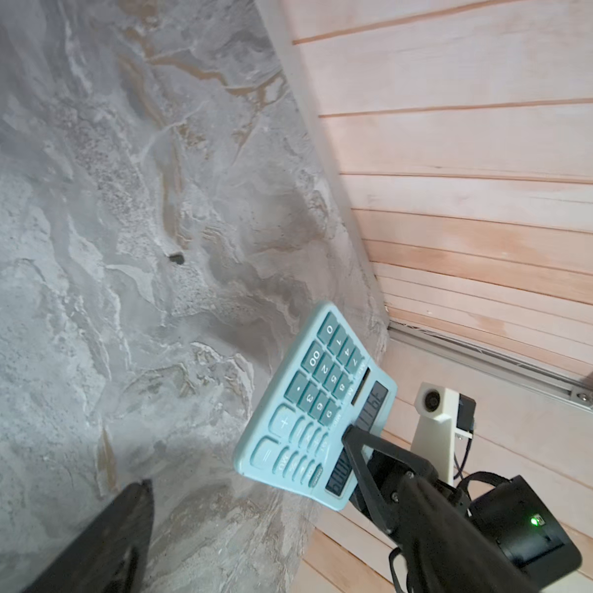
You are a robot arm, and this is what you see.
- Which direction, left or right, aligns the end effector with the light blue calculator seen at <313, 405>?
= right
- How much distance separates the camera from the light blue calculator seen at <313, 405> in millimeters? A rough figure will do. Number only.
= 223
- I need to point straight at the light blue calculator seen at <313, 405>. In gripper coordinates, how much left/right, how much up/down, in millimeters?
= right: 25 and down: 70
